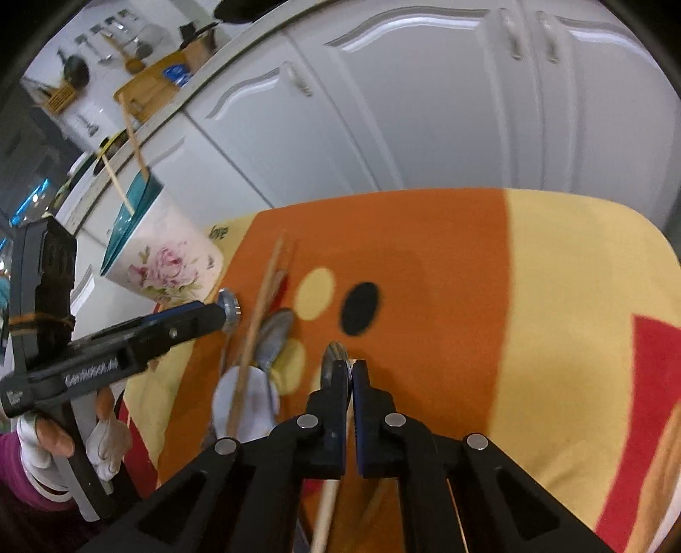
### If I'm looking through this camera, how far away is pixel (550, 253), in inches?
4.6 in

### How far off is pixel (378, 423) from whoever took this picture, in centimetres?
7.9 cm

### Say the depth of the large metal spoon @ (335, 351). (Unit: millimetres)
137 mm

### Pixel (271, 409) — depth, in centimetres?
15.1 cm

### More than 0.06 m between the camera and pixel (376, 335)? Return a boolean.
True

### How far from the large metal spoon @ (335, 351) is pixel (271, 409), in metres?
0.060 m

